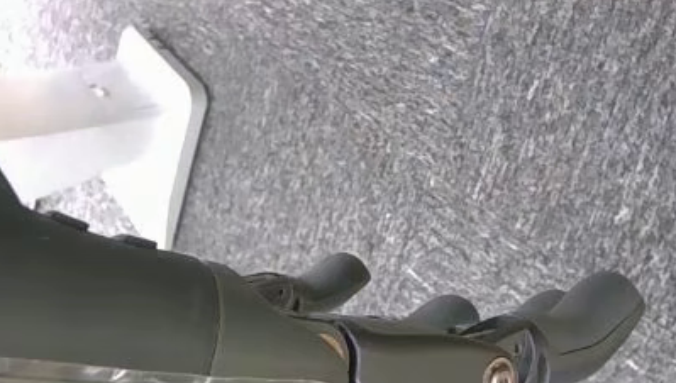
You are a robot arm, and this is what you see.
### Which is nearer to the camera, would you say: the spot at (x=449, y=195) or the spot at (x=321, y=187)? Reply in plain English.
I'd say the spot at (x=449, y=195).

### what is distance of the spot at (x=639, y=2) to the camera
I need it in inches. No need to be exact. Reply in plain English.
Somewhere near 10 in.

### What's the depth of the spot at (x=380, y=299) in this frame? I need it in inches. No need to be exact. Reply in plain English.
It's 15 in away.

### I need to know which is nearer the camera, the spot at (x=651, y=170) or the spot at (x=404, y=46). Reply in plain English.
The spot at (x=651, y=170).

